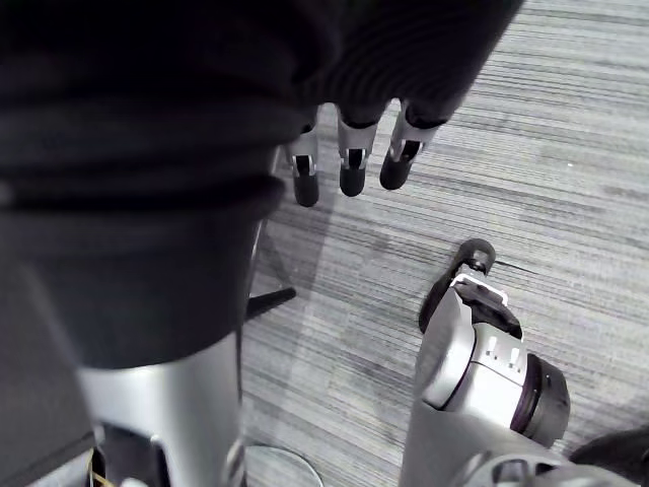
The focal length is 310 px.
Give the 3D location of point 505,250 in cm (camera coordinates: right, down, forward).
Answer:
(34.4, -1.1, 55.4)

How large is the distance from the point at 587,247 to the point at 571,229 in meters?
0.04

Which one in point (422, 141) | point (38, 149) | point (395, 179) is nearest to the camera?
point (38, 149)

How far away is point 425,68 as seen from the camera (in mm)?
70

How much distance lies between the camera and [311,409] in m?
0.70

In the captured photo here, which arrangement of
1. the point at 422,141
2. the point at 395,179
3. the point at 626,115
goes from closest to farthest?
the point at 422,141 → the point at 395,179 → the point at 626,115

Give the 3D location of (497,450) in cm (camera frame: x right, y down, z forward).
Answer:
(9.1, 9.7, 15.2)

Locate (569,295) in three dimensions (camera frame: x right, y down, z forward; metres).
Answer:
(0.437, 0.068, 0.525)

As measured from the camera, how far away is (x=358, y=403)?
664 mm

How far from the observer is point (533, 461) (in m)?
0.14

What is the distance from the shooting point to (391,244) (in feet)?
2.05

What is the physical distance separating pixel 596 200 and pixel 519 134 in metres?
0.17

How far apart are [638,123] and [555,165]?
0.13 metres

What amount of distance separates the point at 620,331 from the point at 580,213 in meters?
0.20

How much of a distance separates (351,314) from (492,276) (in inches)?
11.03

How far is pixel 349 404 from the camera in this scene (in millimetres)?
671

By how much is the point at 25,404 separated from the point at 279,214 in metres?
0.56

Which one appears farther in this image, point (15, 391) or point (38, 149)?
point (15, 391)

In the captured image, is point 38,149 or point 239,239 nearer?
point 38,149

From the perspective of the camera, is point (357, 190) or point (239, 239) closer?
point (239, 239)

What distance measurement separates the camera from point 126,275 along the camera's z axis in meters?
0.06

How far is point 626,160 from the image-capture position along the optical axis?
488 millimetres

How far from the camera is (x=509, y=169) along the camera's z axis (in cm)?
54.5
